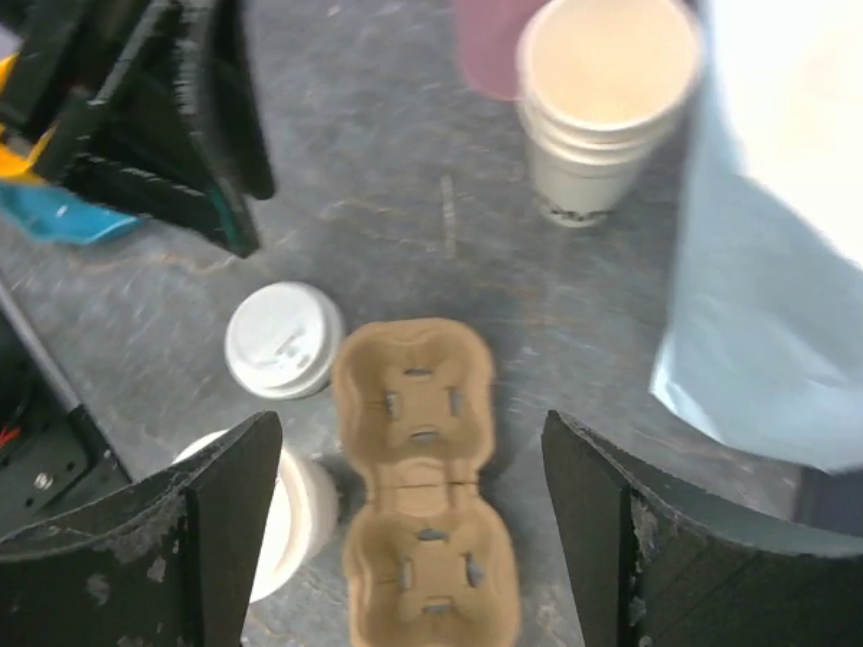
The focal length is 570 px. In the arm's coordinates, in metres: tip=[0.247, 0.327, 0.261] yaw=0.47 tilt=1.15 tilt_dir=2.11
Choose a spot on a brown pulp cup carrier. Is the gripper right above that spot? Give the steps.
Brown pulp cup carrier: pixel (428, 554)
Where the gripper would land: (465, 474)
Gap right in the image ≈ -0.029 m
Gap up in the image ≈ -0.050 m
Image right, in the arm's axes = (cos(yaw), sin(yaw)) = (cos(0.47), sin(0.47)) = (0.892, 0.453)
Image up, in the arm's axes = (-sin(yaw), cos(yaw)) = (-0.453, 0.892)
Move = gap right × image right + gap up × image up = -0.029 × (0.892, 0.453) + (-0.050) × (-0.453, 0.892) = (-0.003, -0.058) m
Goal = tip + move = (0.247, 0.327) + (-0.003, -0.058) = (0.244, 0.269) m
Length of the move = √((-0.003)² + (-0.058)²) = 0.058 m
Lined up (within 0.02 m)? 0.058 ≥ 0.02, so no
